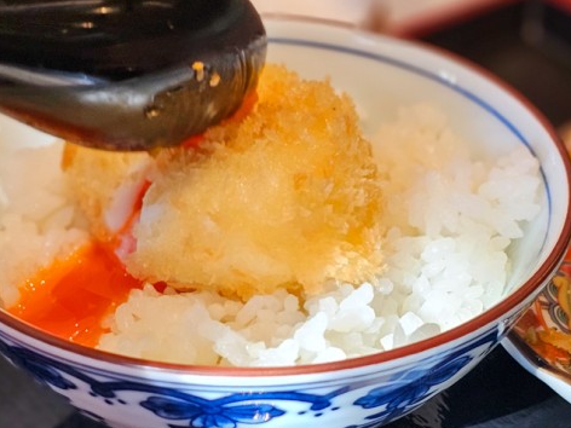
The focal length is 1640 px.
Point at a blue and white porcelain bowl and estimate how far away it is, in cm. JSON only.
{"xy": [258, 395], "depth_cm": 25.7}
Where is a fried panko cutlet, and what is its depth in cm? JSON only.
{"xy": [264, 200], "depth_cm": 27.8}
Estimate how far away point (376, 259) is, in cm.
28.7
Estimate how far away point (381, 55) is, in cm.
33.5
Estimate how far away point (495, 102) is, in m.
0.322
